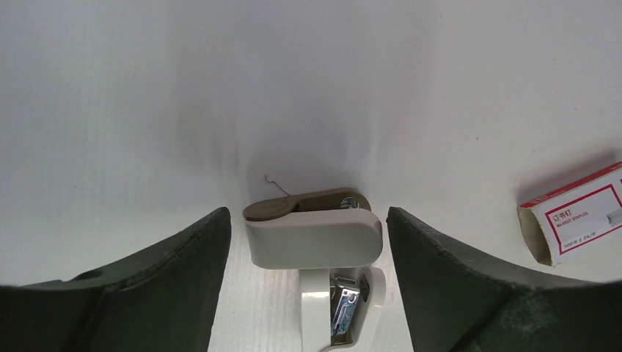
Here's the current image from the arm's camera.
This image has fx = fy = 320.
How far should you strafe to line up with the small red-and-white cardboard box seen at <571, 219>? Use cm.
14.5 centimeters to the right
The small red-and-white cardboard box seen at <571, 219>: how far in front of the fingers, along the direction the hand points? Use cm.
1.1 centimeters
